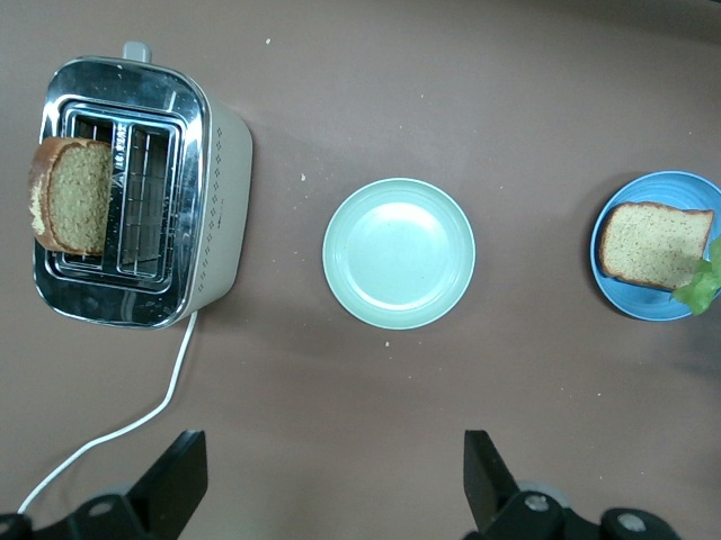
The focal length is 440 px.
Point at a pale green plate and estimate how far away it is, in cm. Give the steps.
Position in the image: (400, 253)
Edges: (345, 308), (453, 200)
Size in pixels = √((453 − 345)² + (308 − 200)²) = 153 px
Actual size ≈ 20.0 cm
Distance from the camera = focal length × actual size ÷ size in pixels = 440 × 20.0 ÷ 153 = 57.5 cm
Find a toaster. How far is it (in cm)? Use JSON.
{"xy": [215, 191], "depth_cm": 43.8}
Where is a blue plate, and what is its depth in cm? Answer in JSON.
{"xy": [631, 298], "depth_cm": 59.0}
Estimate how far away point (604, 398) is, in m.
0.620
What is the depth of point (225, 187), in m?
0.465
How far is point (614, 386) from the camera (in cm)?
61.8
